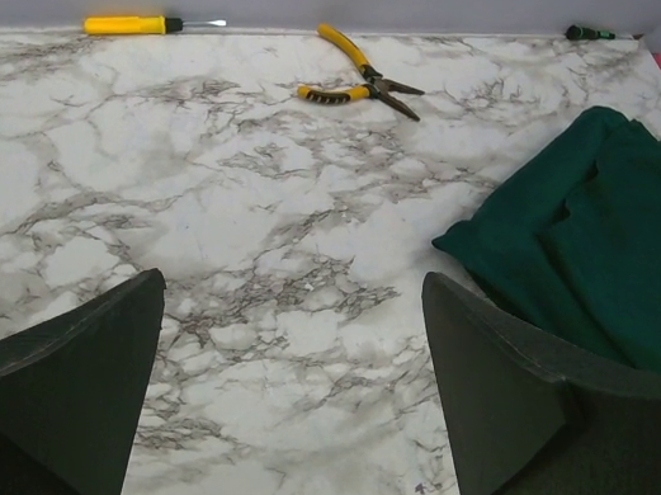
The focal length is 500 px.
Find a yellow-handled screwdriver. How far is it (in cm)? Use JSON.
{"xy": [126, 24], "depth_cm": 51.8}
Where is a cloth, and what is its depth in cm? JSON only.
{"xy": [591, 245], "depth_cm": 50.3}
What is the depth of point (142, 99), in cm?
50.0
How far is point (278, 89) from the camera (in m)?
0.550
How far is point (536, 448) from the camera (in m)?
0.075
